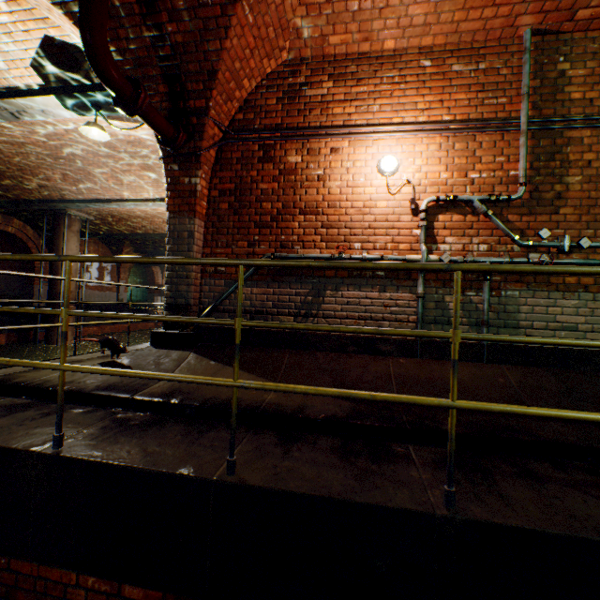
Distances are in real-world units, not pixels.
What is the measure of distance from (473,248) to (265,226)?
8.84 feet

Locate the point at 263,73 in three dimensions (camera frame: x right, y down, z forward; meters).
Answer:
(-0.50, -3.14, 4.16)

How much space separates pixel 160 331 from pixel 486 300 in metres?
4.17

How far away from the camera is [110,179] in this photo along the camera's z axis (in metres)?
9.28

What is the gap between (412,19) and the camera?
3.59 metres

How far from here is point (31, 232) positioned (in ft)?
51.2

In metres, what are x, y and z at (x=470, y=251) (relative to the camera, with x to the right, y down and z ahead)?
(2.11, -0.60, 3.72)

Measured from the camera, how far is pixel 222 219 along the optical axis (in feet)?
14.0

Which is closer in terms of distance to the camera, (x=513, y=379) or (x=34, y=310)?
(x=34, y=310)

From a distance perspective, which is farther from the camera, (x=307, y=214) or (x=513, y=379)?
(x=307, y=214)

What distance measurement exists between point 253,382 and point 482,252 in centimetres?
333

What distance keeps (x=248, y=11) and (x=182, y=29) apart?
80cm

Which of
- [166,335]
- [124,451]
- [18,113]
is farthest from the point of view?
[18,113]

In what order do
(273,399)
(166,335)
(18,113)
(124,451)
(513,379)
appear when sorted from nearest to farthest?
1. (124,451)
2. (273,399)
3. (513,379)
4. (166,335)
5. (18,113)

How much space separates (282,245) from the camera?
162 inches

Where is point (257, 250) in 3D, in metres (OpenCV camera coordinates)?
(-0.59, -0.69, 4.18)

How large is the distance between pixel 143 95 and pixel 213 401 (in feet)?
10.8

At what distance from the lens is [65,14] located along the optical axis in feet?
11.5

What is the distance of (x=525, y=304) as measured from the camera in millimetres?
3602

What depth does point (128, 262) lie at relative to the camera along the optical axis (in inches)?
78.0

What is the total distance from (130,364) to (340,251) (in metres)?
2.96

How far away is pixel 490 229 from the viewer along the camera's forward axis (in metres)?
3.69
